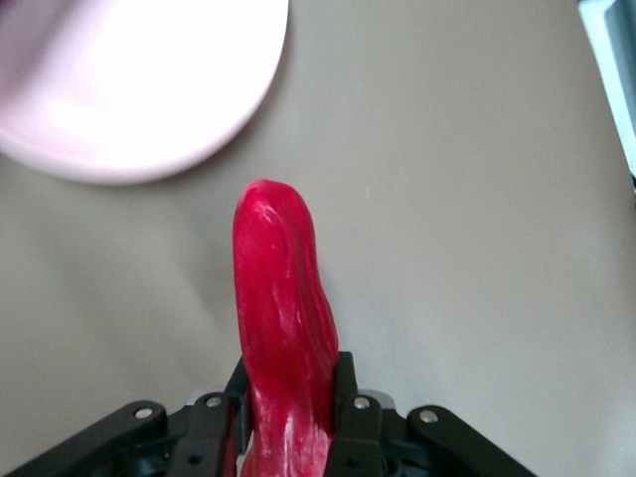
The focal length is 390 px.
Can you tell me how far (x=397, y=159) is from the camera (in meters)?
0.257

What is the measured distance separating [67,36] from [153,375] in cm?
21.0

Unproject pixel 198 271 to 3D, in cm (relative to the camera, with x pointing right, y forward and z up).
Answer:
(-8.0, 25.0, -1.9)

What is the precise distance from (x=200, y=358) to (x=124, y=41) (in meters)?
0.199

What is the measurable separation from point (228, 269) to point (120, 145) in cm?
9.7

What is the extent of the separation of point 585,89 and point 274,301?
11.00 inches

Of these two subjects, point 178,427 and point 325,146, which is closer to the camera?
point 178,427

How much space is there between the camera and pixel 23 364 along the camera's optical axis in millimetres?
243

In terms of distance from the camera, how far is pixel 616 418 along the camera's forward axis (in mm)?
312

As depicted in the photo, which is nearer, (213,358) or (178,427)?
(178,427)

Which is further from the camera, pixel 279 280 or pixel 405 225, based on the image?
pixel 405 225

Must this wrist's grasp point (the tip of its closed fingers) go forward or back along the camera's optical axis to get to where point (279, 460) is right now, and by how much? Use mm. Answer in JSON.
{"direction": "back", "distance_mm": 45}

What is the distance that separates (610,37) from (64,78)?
0.351m

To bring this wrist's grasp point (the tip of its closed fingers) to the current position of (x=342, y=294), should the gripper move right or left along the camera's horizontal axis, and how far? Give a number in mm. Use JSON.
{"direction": "right", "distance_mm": 25}

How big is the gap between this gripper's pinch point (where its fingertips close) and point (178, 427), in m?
0.062

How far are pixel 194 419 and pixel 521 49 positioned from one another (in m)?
0.290

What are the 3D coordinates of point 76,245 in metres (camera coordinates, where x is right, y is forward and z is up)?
(-0.152, 0.237, -0.002)

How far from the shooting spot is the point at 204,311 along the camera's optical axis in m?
0.254

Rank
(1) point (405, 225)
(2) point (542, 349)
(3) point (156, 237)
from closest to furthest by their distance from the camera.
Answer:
(3) point (156, 237) → (1) point (405, 225) → (2) point (542, 349)

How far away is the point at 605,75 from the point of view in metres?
0.268

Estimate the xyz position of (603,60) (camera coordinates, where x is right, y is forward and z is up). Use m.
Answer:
(0.197, 0.266, 0.127)

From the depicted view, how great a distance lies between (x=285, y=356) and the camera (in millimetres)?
118

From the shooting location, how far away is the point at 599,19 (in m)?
0.262

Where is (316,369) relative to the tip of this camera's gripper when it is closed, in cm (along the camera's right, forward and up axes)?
(0.9, -4.2, 2.2)

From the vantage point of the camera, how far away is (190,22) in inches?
8.59

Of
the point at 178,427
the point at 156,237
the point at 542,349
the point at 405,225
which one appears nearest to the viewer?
the point at 178,427

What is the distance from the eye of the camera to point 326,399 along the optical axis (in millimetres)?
124
